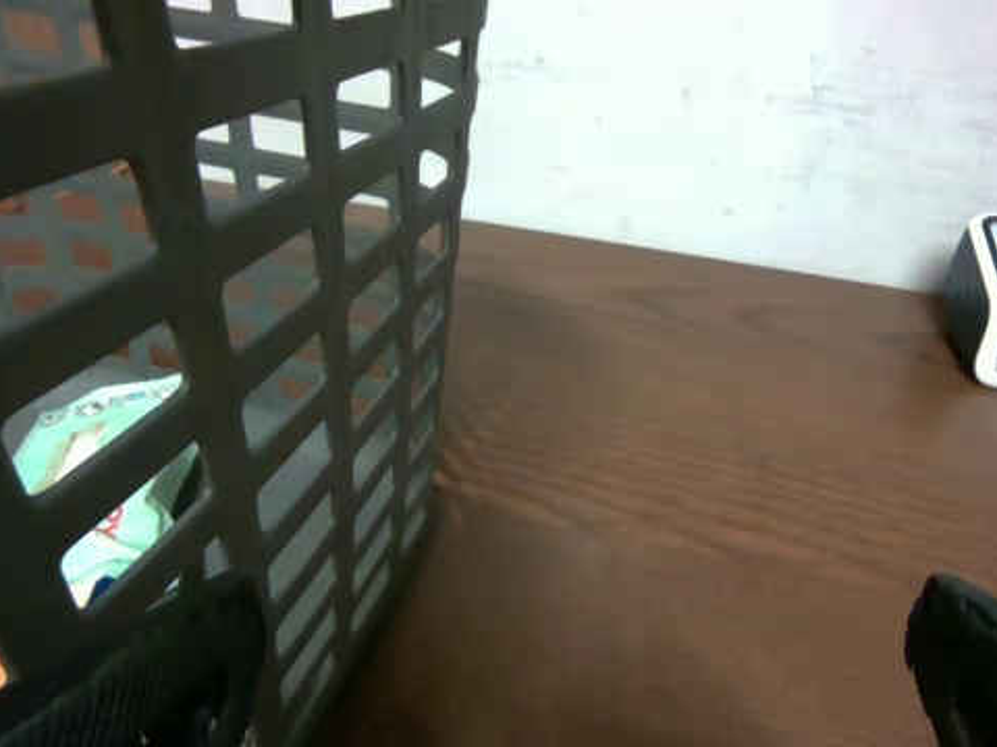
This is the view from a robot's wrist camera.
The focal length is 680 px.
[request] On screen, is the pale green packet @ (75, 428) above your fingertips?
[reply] Yes.
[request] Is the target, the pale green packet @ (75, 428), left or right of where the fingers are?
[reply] Pretty sure it's left.
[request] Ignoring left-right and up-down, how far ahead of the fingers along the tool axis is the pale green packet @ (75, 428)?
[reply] 172 millimeters more.
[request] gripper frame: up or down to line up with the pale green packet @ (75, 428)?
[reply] The gripper should go down.
